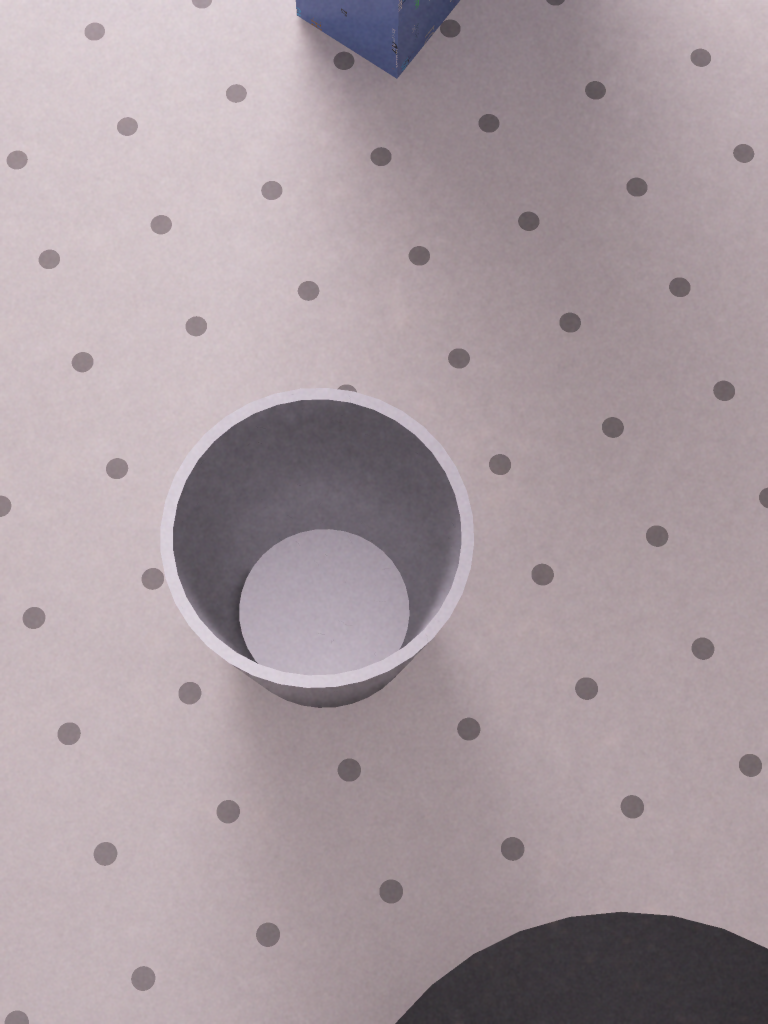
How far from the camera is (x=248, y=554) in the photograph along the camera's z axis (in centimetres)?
53.7

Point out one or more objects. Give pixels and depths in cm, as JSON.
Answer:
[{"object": "cup", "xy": [317, 542], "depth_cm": 54.6}]

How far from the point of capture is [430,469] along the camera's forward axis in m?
0.486

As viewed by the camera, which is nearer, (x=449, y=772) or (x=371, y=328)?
(x=449, y=772)

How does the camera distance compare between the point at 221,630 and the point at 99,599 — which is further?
the point at 99,599

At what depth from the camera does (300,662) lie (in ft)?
1.759

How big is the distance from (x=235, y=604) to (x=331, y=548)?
0.104 ft

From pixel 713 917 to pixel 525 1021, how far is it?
0.879 ft

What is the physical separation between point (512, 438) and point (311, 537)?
2.55 inches

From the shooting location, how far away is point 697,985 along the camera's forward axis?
10.49 inches

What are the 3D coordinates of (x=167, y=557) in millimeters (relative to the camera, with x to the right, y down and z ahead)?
(-52, 11, 471)

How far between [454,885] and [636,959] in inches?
9.91

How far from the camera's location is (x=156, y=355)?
568 mm

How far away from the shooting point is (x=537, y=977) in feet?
0.898

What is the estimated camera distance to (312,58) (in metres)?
0.597

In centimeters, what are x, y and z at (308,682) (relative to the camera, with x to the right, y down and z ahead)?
(-1.8, 4.0, 46.2)

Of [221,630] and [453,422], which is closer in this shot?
[221,630]

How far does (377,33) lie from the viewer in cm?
57.8
